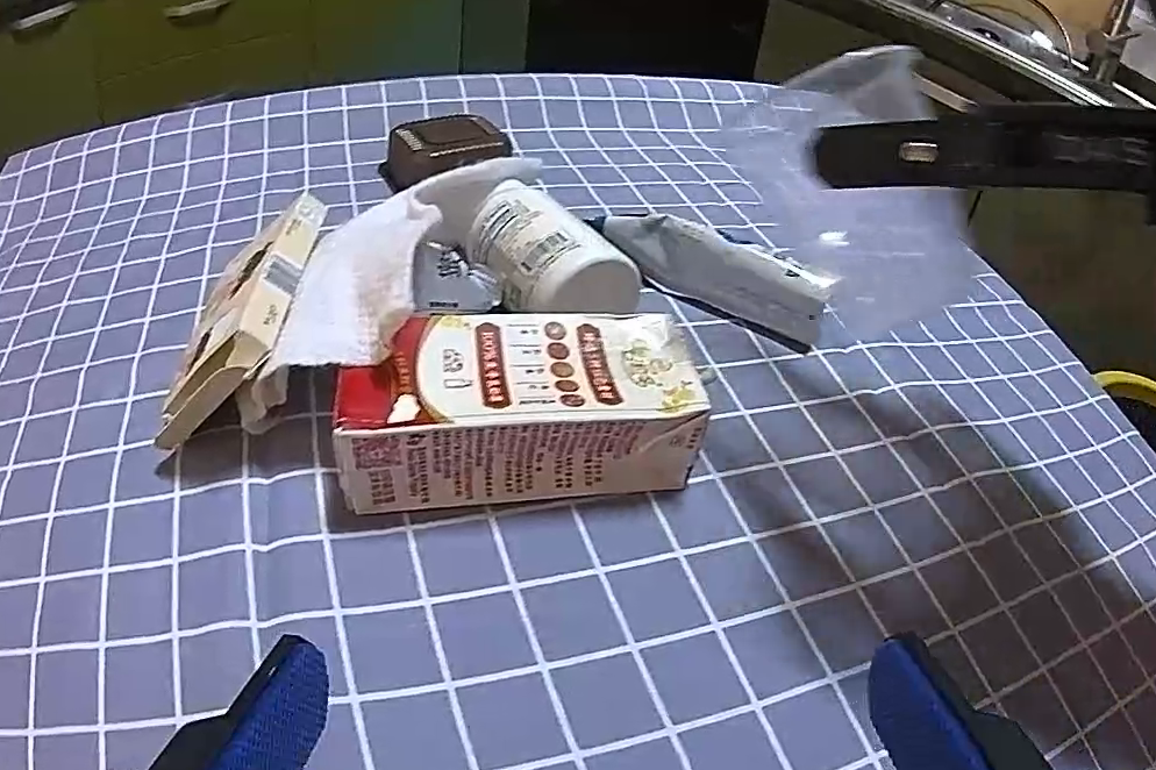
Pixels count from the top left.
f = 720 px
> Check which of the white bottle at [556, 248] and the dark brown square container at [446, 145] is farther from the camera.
the dark brown square container
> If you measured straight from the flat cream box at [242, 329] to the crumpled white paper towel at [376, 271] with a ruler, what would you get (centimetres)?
roughly 5 cm
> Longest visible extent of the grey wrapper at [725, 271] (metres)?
roughly 0.11 m
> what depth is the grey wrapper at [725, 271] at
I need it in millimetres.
roughly 302 mm
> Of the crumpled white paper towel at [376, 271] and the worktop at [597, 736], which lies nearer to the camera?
the worktop
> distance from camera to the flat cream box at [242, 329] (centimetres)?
roughly 21 cm
